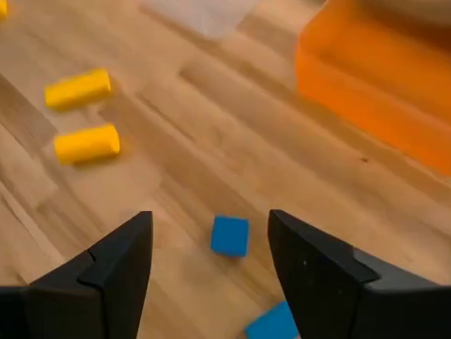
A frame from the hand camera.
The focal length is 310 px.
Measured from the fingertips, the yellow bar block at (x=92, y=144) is 235 millimeters away.
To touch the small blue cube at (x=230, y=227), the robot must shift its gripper 28 millimeters right, 79 millimeters down and 128 millimeters forward.
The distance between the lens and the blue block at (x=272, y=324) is 246 millimeters.
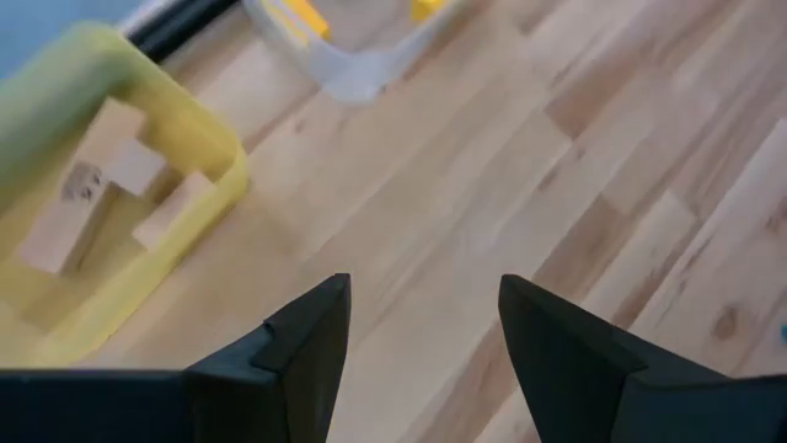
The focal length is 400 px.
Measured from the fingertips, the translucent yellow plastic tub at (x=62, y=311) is 281 millimeters away.
